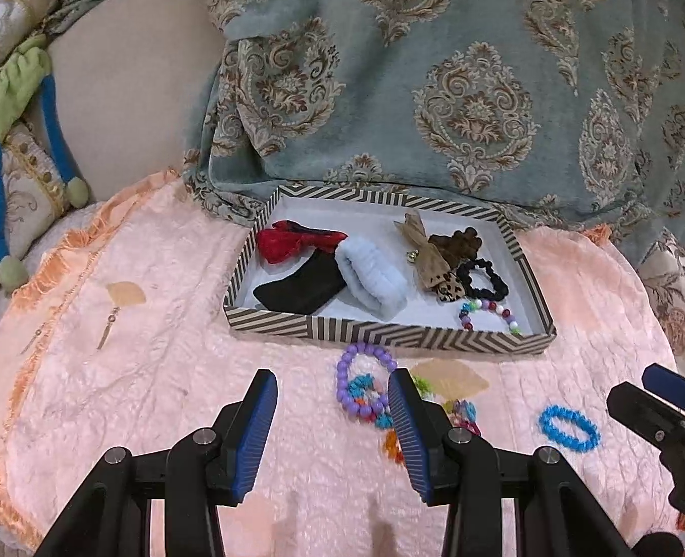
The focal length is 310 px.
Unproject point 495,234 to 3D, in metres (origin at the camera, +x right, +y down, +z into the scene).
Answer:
(0.223, -0.067, 0.411)

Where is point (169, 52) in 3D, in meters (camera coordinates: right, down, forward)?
(-0.311, -0.424, 0.392)

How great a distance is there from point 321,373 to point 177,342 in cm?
13.6

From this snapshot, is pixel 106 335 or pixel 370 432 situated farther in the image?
pixel 106 335

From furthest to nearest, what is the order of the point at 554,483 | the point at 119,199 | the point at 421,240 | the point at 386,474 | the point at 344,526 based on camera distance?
the point at 119,199, the point at 421,240, the point at 386,474, the point at 344,526, the point at 554,483

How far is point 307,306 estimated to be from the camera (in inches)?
11.38

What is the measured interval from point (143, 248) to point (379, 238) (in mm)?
324

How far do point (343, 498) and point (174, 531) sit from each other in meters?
0.18

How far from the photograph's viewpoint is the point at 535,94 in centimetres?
36.7

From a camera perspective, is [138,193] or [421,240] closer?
[421,240]

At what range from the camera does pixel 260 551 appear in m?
0.14

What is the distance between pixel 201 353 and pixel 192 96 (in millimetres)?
472

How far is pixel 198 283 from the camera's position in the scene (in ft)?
1.08

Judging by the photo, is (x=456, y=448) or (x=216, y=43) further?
(x=216, y=43)

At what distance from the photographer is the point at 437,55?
1.249ft

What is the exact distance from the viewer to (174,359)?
0.778 ft

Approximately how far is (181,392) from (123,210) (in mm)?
394

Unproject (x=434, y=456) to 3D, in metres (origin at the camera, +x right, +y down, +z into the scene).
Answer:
(0.024, 0.045, 0.067)

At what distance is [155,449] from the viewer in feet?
0.60

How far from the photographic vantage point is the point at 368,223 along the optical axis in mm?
416

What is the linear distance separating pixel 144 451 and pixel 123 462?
0.18 metres

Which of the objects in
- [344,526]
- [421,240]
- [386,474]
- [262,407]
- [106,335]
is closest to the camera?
[262,407]

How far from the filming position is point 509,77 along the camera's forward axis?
0.38m
